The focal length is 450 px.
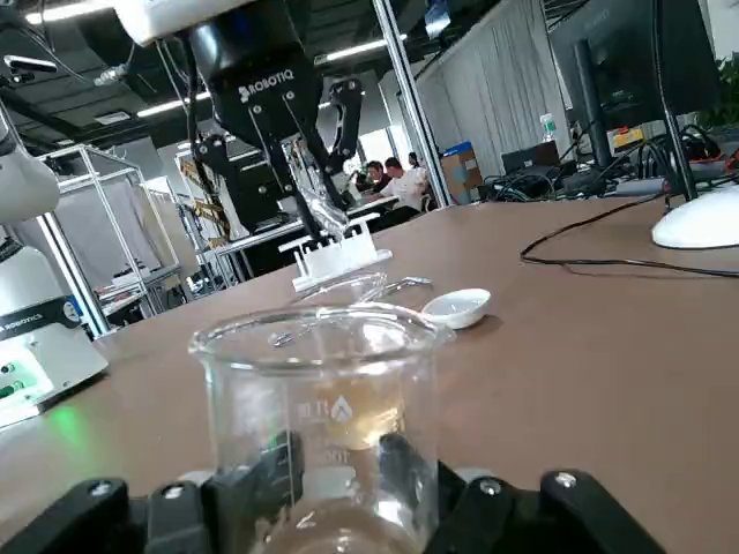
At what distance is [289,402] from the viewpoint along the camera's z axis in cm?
9.9

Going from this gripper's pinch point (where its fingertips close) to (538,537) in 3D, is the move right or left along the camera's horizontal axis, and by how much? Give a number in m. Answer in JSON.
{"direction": "right", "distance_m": 0.041}

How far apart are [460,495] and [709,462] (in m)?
0.158

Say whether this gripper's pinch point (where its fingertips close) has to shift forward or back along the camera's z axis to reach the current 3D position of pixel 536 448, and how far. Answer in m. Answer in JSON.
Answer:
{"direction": "forward", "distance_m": 0.084}

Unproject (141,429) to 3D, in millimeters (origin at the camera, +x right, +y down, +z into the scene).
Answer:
(-238, 156, 459)

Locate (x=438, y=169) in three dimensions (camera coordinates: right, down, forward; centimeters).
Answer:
(22.1, -36.2, 147.3)

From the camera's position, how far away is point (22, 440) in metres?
0.567

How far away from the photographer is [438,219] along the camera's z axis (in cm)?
128.1

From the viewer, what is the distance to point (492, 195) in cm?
126.9

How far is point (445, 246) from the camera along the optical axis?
0.867m

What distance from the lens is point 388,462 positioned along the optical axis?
0.341 ft

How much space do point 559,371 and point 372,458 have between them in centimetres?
24.2

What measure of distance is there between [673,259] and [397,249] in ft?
2.049

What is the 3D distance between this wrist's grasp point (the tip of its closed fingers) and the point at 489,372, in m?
0.205

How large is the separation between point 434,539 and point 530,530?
0.90 inches

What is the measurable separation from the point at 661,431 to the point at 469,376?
13.8cm

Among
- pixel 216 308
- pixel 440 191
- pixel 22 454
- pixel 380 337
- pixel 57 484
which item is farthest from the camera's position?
pixel 440 191

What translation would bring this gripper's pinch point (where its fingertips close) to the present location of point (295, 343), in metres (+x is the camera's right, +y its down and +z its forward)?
(-0.014, -0.035, -0.020)

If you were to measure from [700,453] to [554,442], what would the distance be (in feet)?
0.209

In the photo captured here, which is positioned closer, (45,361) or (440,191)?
(45,361)

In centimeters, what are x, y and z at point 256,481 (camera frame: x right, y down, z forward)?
(-2.6, 4.7, 10.3)

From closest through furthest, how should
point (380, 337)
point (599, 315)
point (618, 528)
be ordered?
point (618, 528) → point (380, 337) → point (599, 315)

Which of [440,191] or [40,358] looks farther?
[440,191]

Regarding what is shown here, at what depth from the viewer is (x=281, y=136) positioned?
0.340 meters

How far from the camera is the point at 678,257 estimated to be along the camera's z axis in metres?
0.424

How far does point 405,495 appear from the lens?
10.4 cm

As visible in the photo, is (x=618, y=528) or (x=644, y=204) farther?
(x=644, y=204)
